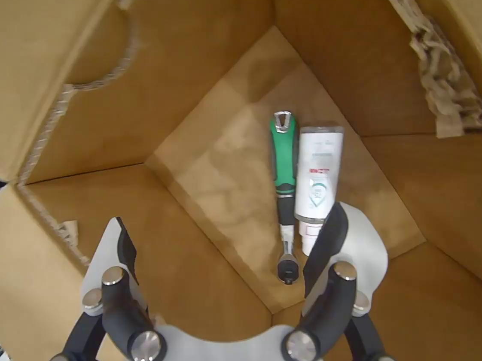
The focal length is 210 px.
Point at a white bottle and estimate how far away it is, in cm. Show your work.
Location: (318, 176)
Endpoints: (296, 188), (336, 192)
Apparent size = √((336 − 296)² + (192 − 188)²) = 40 px
Real size ≈ 4.0 cm
Depth = focal length × real size ÷ apparent size = 210 × 4.0 ÷ 40 = 21.0 cm
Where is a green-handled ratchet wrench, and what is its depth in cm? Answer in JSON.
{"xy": [284, 172], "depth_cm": 22.2}
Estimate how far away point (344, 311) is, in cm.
6.3
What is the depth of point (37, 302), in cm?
14.3
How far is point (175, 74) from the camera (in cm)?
16.1
